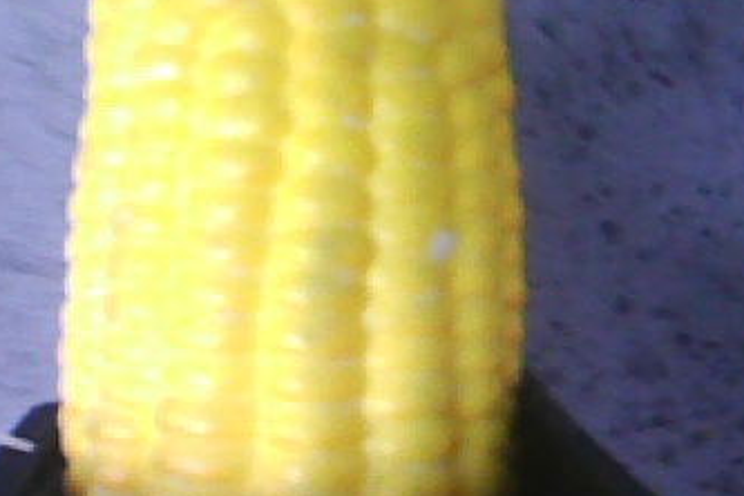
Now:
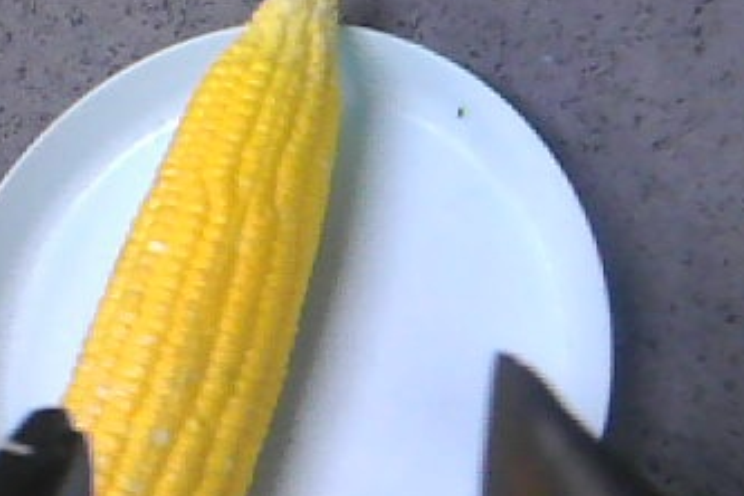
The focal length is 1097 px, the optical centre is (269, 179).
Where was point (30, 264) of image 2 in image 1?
out of view
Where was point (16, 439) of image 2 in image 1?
on the gripper
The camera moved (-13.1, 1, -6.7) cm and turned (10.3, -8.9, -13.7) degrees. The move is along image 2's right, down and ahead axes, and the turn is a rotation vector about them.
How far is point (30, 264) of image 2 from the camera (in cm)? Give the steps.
Match in image 1: out of view, so can't triangulate
Depth ≈ 32.6 cm
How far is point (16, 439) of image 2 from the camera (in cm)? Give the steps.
Match in image 1: it moves with the camera, so can't triangulate
Depth ≈ 10.5 cm
